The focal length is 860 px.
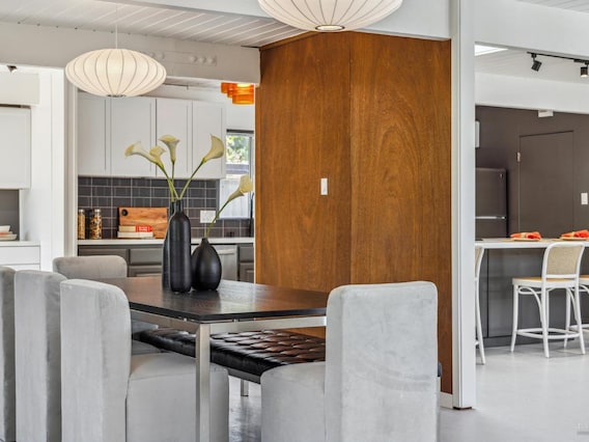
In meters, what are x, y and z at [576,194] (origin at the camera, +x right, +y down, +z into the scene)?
(3.16, -0.30, 9.70)

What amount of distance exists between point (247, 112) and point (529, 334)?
154 inches

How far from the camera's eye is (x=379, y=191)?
5508 mm

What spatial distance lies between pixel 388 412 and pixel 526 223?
7.66m

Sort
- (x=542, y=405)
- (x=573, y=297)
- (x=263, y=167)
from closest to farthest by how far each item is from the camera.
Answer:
(x=542, y=405), (x=263, y=167), (x=573, y=297)

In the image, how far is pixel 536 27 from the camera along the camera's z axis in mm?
5472

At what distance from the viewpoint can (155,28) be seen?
587 centimetres

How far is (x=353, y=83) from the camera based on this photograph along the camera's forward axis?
220 inches

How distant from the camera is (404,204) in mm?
5401

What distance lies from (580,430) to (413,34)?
91.7 inches

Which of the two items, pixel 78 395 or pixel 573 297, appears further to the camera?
pixel 573 297

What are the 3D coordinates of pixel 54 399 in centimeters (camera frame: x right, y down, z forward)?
(-104, 77, 371)

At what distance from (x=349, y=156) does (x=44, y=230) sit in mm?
3316

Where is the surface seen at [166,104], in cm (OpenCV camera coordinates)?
(-126, -114, 841)

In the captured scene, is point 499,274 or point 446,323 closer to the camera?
point 446,323

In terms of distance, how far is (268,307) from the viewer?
11.5 ft

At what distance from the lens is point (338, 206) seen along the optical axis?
18.8 ft

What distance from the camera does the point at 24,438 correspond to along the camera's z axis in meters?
3.90

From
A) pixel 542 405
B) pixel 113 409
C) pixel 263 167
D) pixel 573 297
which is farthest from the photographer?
pixel 573 297

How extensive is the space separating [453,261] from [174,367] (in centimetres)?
218

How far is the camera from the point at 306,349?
13.1ft

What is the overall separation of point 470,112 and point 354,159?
34.1 inches

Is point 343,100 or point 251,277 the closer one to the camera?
point 343,100
